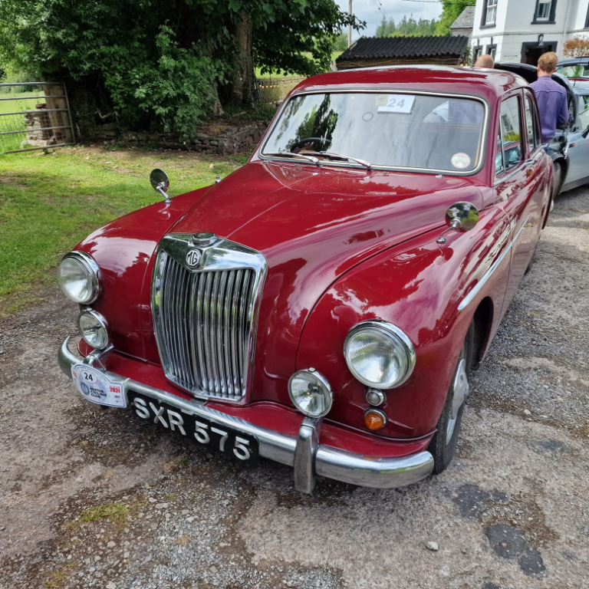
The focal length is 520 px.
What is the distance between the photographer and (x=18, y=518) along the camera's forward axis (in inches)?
95.7

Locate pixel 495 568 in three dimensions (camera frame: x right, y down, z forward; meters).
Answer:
(0.84, 1.14, 2.18)

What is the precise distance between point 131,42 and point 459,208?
10.8m

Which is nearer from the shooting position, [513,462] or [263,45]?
[513,462]

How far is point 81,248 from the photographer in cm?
289

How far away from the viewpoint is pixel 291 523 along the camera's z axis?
7.96 ft

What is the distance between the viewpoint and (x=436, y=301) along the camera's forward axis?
2154mm

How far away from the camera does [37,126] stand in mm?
12078

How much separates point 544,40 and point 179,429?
104 ft

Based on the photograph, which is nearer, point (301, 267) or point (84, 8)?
point (301, 267)

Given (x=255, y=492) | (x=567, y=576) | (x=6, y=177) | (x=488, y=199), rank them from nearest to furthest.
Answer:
1. (x=567, y=576)
2. (x=255, y=492)
3. (x=488, y=199)
4. (x=6, y=177)

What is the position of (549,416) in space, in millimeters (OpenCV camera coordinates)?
(1557, 747, 3199)

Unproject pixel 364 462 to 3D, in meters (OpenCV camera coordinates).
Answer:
(0.28, 0.67, 2.08)

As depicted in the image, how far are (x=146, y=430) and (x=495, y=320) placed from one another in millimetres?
2143

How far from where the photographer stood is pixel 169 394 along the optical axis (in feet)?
8.09

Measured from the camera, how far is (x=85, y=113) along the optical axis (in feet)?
39.7

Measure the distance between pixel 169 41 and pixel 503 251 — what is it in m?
10.1

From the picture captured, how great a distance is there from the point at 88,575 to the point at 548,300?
437 centimetres

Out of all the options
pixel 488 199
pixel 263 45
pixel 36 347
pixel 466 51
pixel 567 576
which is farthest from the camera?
pixel 466 51

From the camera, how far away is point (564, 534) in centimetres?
235

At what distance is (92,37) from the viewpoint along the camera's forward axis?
1065 cm

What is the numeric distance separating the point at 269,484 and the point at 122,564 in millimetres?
769

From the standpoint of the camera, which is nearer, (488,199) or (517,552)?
(517,552)
